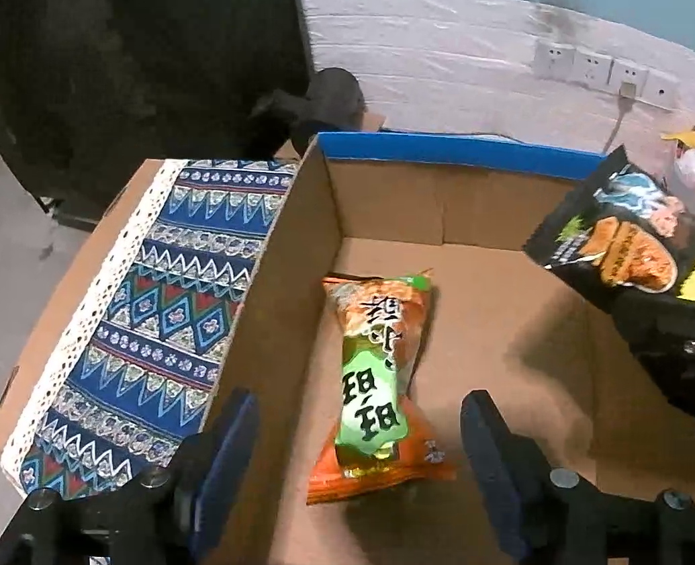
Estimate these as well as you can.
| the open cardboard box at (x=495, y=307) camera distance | 311 millimeters |
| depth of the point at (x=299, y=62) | 813 millimeters |
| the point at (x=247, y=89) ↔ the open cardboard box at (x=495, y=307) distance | 610 millimeters |
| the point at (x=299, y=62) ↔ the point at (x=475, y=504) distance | 878 millimeters |
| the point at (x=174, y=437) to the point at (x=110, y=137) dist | 484 millimeters |
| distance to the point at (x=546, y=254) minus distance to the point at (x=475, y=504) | -97 millimeters |
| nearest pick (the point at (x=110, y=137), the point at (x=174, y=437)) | the point at (x=174, y=437) |
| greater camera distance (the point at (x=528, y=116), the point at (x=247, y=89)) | the point at (x=528, y=116) |
